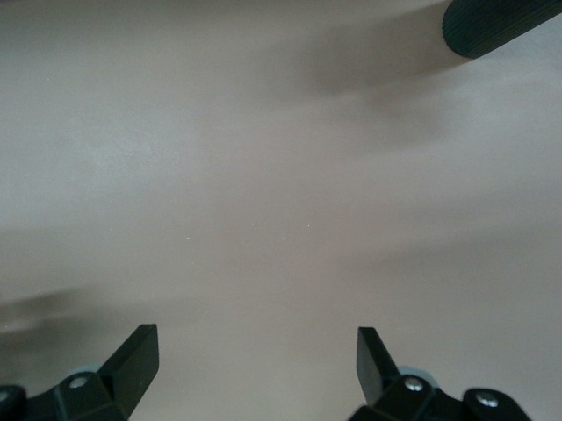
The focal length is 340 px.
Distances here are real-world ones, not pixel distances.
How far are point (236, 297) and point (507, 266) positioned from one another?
18.10 inches

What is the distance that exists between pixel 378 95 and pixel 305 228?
0.783ft

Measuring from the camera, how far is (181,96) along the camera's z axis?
1.736ft

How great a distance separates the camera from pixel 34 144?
543mm

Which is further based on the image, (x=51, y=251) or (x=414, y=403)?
(x=51, y=251)

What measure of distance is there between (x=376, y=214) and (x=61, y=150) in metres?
0.52

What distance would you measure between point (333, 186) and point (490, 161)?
25.4 cm

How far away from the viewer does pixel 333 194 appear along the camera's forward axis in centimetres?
54.9

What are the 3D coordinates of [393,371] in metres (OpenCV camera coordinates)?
(0.037, 0.054, 0.114)

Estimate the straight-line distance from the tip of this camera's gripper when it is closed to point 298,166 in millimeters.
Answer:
404

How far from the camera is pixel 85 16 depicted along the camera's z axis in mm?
512

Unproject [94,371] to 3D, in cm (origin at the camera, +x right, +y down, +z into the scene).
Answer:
(-6.7, 5.7, 11.9)

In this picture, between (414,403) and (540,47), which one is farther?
(540,47)

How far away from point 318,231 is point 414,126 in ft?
0.74

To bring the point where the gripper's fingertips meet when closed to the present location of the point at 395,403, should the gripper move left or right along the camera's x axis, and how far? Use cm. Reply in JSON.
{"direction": "right", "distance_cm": 4.3}

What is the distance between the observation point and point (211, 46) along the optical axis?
1.695 ft

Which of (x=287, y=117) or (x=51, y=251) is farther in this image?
(x=51, y=251)

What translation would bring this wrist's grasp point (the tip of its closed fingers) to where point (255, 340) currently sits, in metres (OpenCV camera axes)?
(-0.037, 0.165, 0.428)

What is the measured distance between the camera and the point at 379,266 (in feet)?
1.86

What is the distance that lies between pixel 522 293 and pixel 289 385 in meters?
0.43

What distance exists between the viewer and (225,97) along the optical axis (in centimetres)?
52.8

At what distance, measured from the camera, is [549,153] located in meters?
0.54

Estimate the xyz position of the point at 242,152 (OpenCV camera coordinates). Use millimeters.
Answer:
(-64, -95, 541)

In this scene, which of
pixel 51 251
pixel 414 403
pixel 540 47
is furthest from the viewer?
pixel 51 251

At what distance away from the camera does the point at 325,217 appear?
55.6cm

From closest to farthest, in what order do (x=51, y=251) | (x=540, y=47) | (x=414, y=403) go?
(x=414, y=403)
(x=540, y=47)
(x=51, y=251)

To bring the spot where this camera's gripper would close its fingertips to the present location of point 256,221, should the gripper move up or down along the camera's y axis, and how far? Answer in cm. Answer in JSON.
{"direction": "up", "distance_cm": 4.4}
